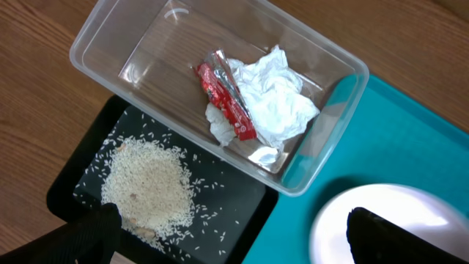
Q: If you measured the red wrapper at (x=212, y=70) with a tape, what would you get along its longest side? A rough figure will do.
A: 123 mm
